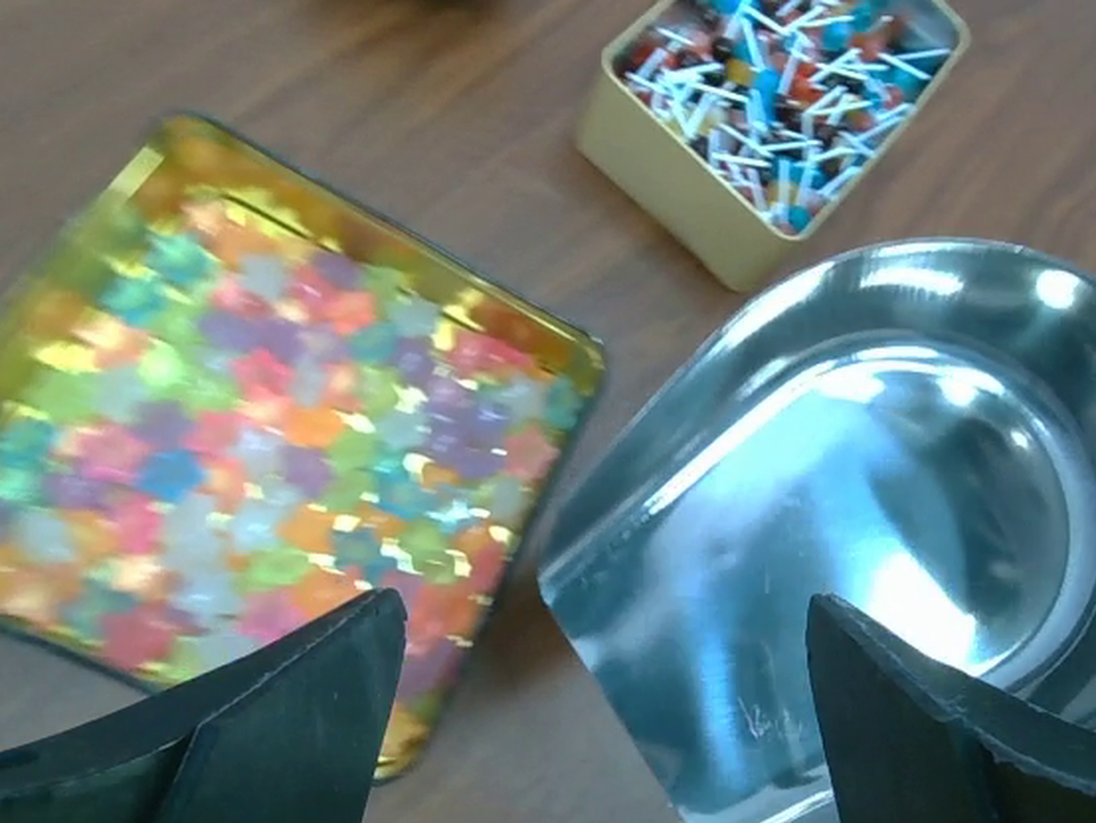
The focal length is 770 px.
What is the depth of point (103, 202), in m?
0.261
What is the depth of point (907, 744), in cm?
9.3
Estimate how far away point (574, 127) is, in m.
0.367
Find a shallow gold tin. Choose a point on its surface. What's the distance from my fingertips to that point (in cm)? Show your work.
Where the fingertips would meet: at (603, 608), depth ≈ 14.8 cm
Shallow gold tin: at (396, 262), depth ≈ 30.2 cm
Forward = object depth − fingertip depth = 30.2 − 14.8 = 15.4 cm
Right of the fingertips ≈ -9.0 cm
Down from the fingertips ≈ -11.0 cm
Straight-line distance = √(forward² + right² + down²) = √(15.4² + (-9.0)² + (-11.0)²) = 21.0 cm
